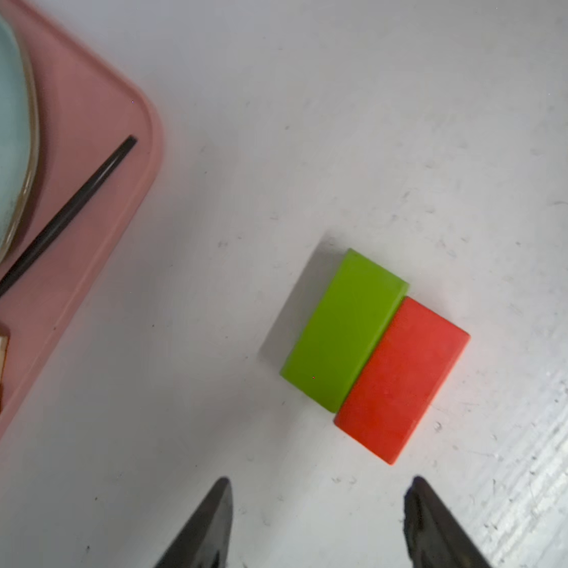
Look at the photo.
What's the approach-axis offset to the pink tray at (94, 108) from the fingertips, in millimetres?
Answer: Looks like 170 mm.
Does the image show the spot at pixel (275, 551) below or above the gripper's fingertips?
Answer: In the image, the spot at pixel (275, 551) is below the gripper's fingertips.
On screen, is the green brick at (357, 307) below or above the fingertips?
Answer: In the picture, the green brick at (357, 307) is above the fingertips.
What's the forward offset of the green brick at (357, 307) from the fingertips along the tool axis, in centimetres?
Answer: Around 6.3 cm forward.
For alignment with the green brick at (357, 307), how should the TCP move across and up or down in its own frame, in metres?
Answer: Go 0.017 m to the right and 0.020 m up.
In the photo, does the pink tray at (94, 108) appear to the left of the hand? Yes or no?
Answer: yes
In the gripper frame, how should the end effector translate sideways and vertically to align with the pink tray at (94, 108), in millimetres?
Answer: The sideways and vertical offset from the gripper's axis to the pink tray at (94, 108) is 135 mm to the left and 90 mm up.
